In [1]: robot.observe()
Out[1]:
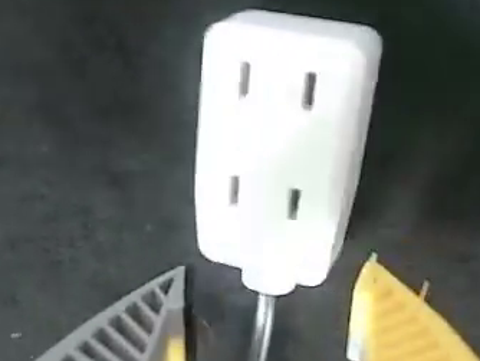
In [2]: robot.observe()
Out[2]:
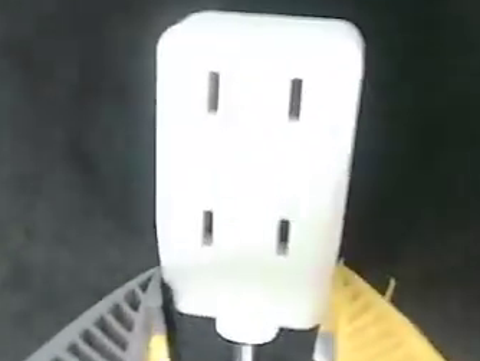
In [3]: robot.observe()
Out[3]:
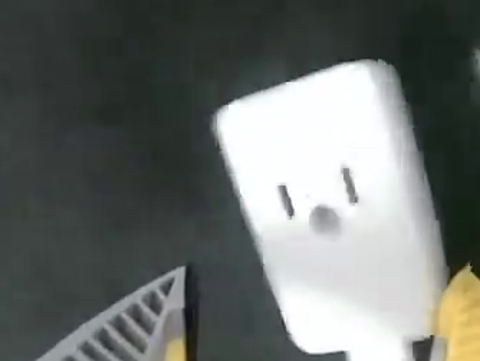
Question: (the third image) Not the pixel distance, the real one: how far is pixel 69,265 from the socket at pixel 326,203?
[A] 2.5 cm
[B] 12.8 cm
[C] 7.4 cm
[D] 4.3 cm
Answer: C

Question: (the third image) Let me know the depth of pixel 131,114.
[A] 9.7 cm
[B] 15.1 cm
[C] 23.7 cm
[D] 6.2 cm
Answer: B

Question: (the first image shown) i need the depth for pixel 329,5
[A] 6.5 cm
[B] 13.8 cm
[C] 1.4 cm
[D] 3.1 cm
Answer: B

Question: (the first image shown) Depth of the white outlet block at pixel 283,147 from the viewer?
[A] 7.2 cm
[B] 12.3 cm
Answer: B

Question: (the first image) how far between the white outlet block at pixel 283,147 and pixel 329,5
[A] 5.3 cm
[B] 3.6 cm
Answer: B

